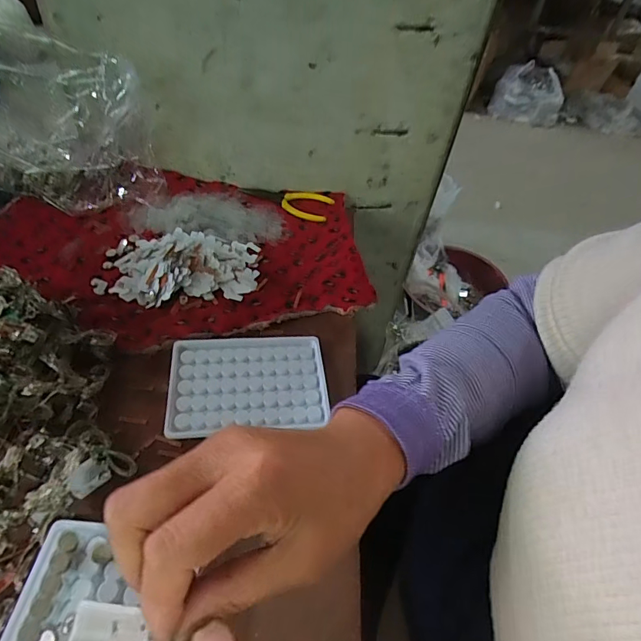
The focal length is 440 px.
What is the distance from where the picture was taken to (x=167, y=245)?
1.491 feet

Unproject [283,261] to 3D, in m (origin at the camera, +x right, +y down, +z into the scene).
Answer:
(-0.042, -0.066, 0.494)

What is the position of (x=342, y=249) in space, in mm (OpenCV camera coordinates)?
(25, -82, 514)

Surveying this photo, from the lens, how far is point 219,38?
0.463m

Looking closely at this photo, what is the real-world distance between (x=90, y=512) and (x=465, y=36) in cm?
58.9

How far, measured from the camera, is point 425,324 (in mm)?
1332

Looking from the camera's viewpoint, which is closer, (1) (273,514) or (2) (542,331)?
(1) (273,514)

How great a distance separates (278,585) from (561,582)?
0.134m

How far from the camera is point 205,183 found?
22.79 inches

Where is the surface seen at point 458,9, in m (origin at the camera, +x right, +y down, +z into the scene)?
(0.142, -0.321, 0.465)

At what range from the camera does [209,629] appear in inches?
6.98

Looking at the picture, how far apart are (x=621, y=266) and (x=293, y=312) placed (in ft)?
0.881

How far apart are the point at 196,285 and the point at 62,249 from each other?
0.512 feet

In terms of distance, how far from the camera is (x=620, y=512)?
199 mm

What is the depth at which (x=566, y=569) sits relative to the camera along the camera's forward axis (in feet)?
0.680

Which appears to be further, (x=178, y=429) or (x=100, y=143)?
(x=100, y=143)

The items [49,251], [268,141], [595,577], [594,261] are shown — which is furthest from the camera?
[268,141]

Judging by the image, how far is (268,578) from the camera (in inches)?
7.45

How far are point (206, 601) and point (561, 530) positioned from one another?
170mm

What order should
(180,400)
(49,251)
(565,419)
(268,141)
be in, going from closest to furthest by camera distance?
(565,419) < (180,400) < (49,251) < (268,141)

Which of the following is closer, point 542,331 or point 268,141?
point 542,331

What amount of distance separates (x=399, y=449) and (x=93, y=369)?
0.264 meters

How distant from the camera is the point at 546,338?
33.6 centimetres
